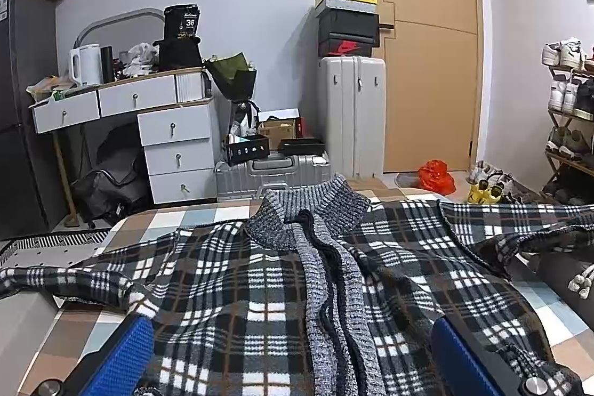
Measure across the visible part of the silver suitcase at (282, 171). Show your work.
Physical size ≈ 45.8 cm
Opposite edges: (217, 183), (329, 164)
Size in pixels = √((329 − 217)² + (183 − 164)²) = 114 px
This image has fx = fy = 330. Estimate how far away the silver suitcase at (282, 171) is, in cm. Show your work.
Depth = focal length × physical size / size in pixels = 330 × 45.8 / 114 = 132.6 cm
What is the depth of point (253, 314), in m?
0.34
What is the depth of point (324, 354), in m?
0.28
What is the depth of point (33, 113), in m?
1.21
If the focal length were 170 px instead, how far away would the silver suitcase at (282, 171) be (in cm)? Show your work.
Depth = focal length × physical size / size in pixels = 170 × 45.8 / 114 = 68.3 cm
